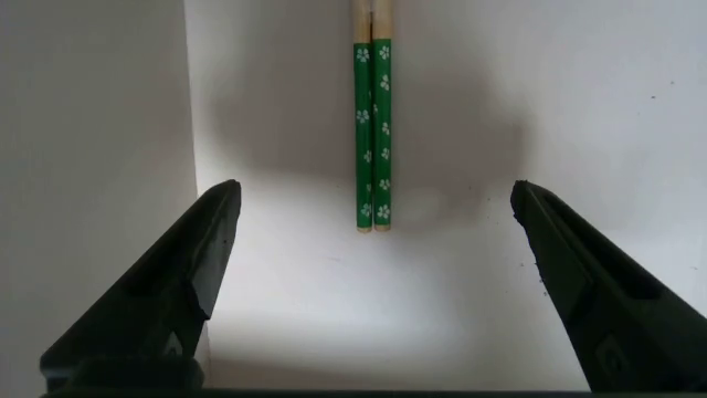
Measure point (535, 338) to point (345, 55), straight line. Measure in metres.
0.149 m
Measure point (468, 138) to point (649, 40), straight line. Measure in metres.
0.072 m
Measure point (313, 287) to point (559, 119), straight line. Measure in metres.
0.125 m
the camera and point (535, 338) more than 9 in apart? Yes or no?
no
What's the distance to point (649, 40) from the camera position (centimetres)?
13.1 cm
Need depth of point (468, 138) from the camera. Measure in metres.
0.145 m
